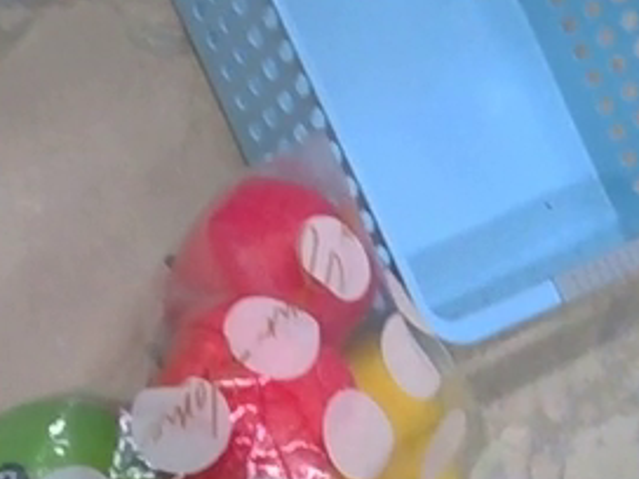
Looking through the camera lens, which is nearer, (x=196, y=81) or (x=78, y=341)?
(x=78, y=341)

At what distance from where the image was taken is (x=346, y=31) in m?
0.521

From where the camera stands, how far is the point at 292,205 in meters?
0.345

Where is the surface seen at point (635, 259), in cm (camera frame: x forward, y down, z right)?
(45.1, 1.0, 12.6)

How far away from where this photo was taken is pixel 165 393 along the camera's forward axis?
0.954 feet

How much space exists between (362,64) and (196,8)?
96 mm

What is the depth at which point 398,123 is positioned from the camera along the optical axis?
0.519 metres

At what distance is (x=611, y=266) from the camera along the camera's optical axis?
0.444 m

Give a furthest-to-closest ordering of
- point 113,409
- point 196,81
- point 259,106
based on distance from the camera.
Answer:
point 196,81, point 259,106, point 113,409

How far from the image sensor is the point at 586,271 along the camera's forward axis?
43.7 cm

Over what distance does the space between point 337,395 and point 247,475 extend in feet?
0.126

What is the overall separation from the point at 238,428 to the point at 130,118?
0.669 ft

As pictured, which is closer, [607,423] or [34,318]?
[34,318]

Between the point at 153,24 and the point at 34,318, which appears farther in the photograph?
the point at 153,24

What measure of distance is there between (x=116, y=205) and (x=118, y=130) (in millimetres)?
35

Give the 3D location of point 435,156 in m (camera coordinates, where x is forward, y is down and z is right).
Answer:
(0.524, -0.039, 0.054)

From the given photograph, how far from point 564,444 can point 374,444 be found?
22.8cm

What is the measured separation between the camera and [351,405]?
313mm

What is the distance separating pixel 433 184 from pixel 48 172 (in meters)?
0.192

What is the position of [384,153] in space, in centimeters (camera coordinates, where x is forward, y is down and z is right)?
(50.9, -4.0, 2.8)

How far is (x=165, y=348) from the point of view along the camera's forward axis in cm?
31.2

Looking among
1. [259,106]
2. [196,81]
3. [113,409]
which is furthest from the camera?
[196,81]

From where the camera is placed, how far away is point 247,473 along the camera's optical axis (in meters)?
0.291
